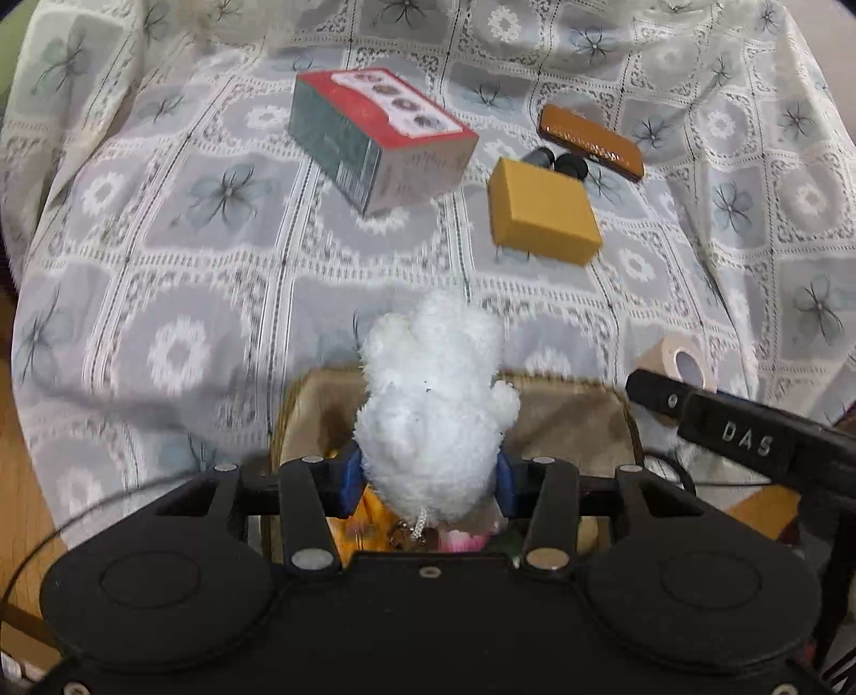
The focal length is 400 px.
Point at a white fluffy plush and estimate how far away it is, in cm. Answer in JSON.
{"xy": [435, 416], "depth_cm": 12.6}
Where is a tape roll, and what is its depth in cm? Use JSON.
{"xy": [675, 358], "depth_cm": 17.7}
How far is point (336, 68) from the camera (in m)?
0.393
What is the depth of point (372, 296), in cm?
23.9
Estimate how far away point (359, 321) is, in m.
0.230
